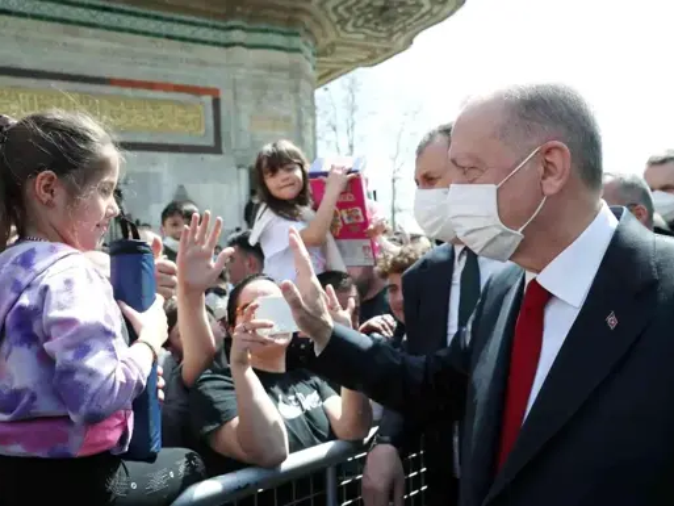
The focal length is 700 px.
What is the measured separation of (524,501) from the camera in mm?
1373

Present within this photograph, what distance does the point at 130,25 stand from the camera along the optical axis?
938cm

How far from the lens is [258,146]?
1036 centimetres

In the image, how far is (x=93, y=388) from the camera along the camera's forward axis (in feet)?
4.91

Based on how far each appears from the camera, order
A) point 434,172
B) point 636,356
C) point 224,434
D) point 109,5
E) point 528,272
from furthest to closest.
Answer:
point 109,5, point 434,172, point 224,434, point 528,272, point 636,356

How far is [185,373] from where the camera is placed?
2.39 metres

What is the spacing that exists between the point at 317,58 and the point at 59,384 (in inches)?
525

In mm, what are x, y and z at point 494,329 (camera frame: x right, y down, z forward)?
(375, 181, 1687)

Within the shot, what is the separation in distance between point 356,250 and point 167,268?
69.3 inches

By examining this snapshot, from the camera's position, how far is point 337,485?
2.33 m

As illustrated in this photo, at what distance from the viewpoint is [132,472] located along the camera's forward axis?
1.71 m

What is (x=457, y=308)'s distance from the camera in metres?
2.42

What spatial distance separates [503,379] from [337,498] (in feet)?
3.21

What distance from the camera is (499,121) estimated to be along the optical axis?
5.06ft

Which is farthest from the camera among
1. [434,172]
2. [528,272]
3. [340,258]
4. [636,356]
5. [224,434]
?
[340,258]

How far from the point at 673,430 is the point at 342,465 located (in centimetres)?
134

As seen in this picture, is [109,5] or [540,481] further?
[109,5]

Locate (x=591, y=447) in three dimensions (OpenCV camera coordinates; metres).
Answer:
(0.47, 0.36, 1.31)

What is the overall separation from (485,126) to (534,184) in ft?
0.55

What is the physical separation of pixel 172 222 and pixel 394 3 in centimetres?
759

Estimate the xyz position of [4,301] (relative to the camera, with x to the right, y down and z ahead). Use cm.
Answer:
(-74, 11, 154)

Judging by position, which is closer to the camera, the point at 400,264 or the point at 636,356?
the point at 636,356

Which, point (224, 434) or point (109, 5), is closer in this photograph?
point (224, 434)
